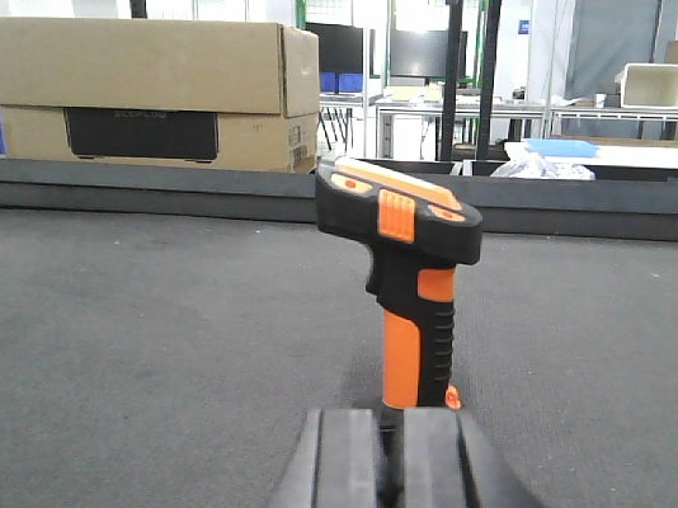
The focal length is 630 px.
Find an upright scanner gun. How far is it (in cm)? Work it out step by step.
Location: (405, 287)
Endpoints: (398, 172), (398, 408)
Apparent span = 408 - 172 = 236 px
Real span: about 15.0 cm
Distance = focal length * real span / apparent span = 630 * 15.0 / 236 = 40.0 cm
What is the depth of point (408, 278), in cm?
37.6
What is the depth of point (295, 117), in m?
1.06
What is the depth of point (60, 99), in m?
1.01
